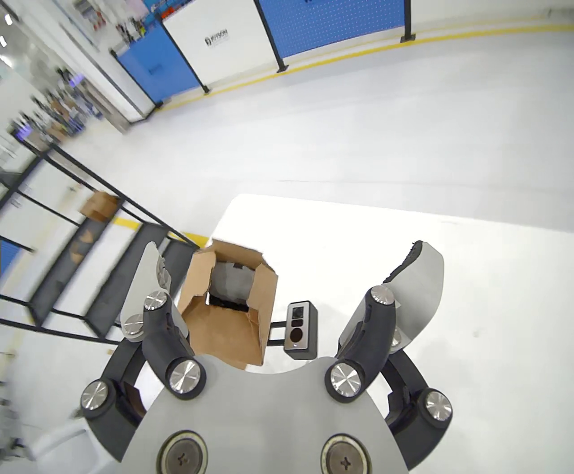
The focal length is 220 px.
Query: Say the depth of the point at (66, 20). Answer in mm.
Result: 2529mm
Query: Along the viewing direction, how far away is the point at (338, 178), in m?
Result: 1.467m
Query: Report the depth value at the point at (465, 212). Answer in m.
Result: 1.024m
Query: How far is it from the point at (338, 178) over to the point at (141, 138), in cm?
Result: 346.0cm
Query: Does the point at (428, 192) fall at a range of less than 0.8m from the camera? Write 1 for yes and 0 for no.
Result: 0
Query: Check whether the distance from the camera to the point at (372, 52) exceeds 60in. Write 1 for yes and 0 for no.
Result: 1
